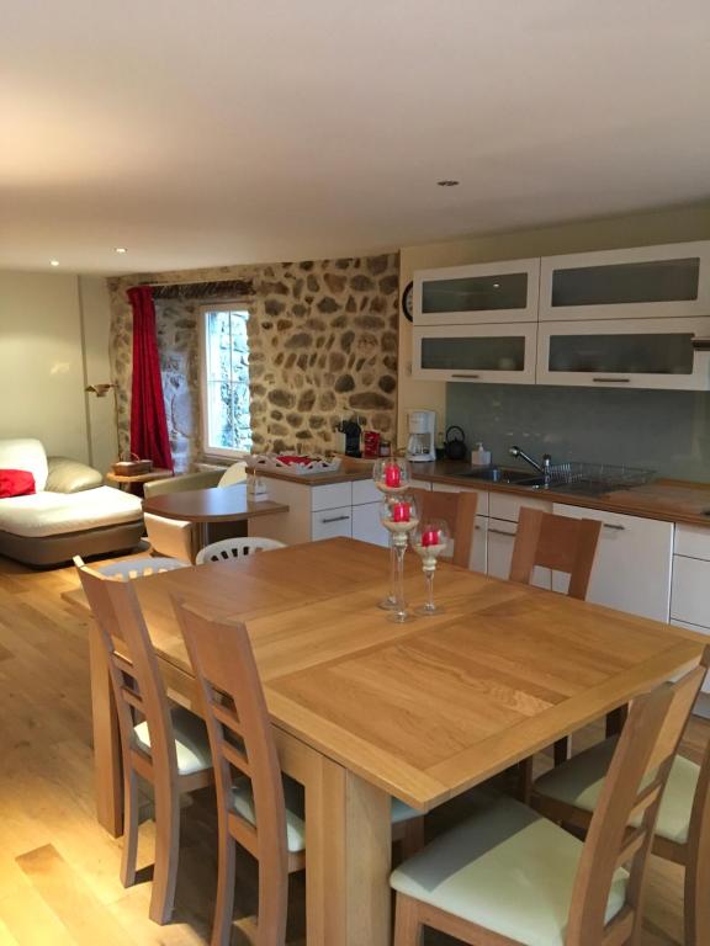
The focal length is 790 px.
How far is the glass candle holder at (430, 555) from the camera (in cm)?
225.0
